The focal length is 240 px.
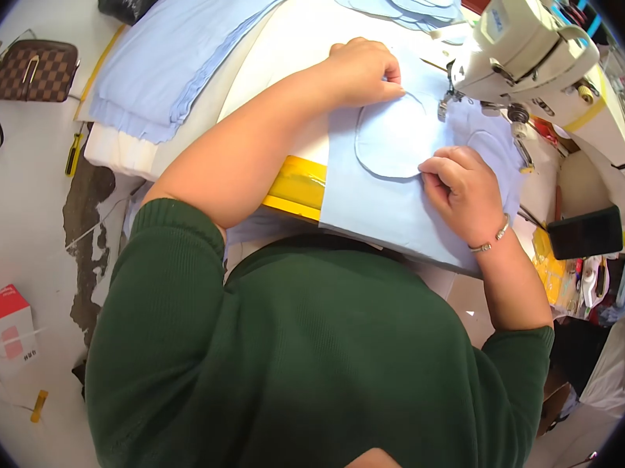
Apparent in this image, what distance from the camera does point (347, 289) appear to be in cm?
22.4

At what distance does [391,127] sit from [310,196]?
13.5 cm

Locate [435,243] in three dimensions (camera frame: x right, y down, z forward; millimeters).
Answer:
(153, 12, 271)

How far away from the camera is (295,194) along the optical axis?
0.896 ft

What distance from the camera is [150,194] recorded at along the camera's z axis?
19.2 centimetres

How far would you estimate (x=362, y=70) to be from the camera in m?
0.189

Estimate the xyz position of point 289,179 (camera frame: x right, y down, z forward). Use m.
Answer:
(-0.026, -0.064, 0.272)

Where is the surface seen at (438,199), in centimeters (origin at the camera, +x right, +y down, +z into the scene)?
(14.2, -3.8, 24.1)

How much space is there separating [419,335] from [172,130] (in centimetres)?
37.8

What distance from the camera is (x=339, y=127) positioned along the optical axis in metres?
0.268

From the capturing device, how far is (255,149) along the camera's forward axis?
202 mm

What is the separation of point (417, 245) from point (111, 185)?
745 mm

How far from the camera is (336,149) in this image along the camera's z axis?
270 millimetres

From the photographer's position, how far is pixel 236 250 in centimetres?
44.0

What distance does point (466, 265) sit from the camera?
0.271m
